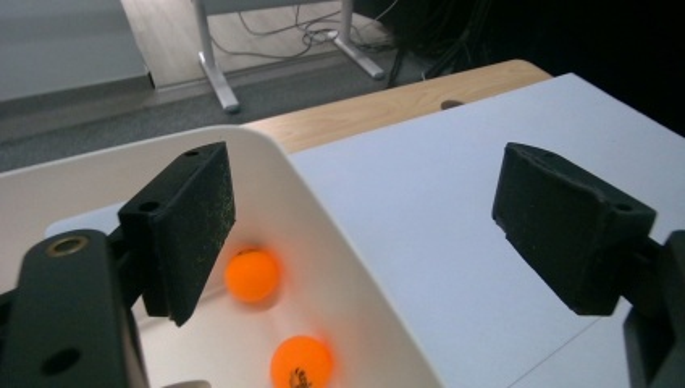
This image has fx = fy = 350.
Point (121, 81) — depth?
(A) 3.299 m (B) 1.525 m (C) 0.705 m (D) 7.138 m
(B) 1.525 m

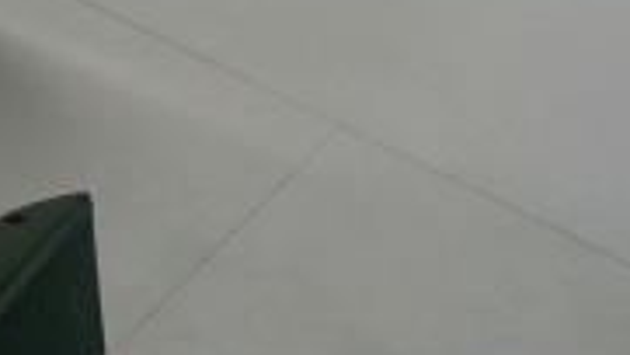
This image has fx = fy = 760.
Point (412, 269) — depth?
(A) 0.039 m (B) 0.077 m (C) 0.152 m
(C) 0.152 m

